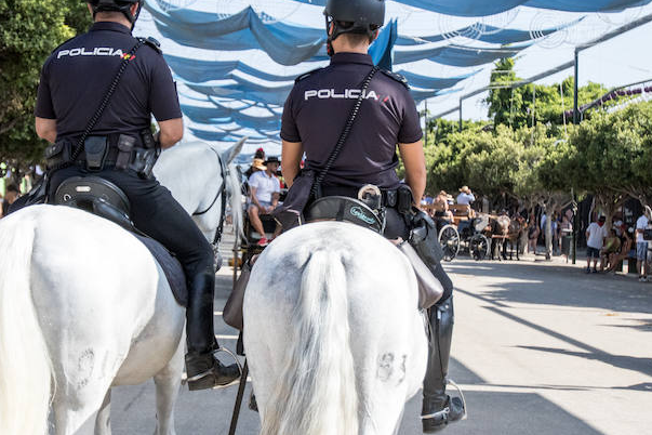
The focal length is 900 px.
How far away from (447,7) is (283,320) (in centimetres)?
1471

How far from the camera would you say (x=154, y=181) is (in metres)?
4.30

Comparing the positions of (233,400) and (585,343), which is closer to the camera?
(233,400)

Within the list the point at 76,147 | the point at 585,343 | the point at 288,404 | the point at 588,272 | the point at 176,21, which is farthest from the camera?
the point at 588,272

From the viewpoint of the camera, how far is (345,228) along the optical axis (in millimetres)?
3509

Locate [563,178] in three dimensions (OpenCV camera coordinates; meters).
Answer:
(8.68, -1.44, 33.07)

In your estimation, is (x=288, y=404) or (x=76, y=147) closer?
(x=288, y=404)

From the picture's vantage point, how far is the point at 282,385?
3.14 meters

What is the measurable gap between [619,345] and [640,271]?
1632cm

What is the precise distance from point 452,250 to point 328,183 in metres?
1.42

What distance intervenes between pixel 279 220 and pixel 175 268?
1.90ft

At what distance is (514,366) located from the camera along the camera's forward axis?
1041cm

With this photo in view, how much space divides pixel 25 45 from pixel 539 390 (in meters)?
9.59

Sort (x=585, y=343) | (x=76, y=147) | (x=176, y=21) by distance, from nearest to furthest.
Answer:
1. (x=76, y=147)
2. (x=585, y=343)
3. (x=176, y=21)

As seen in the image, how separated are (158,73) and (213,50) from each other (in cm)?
1937

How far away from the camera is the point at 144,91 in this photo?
4.17m

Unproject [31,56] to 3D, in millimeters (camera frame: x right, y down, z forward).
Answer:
(-4757, -2597, 14439)

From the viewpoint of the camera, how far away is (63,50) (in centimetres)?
418

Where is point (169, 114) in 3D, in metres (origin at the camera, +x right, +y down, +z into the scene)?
(-0.75, -0.49, 4.28)

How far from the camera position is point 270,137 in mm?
46345

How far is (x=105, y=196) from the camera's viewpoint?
4.03 meters

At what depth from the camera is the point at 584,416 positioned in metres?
7.79

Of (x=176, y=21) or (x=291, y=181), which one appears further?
(x=176, y=21)
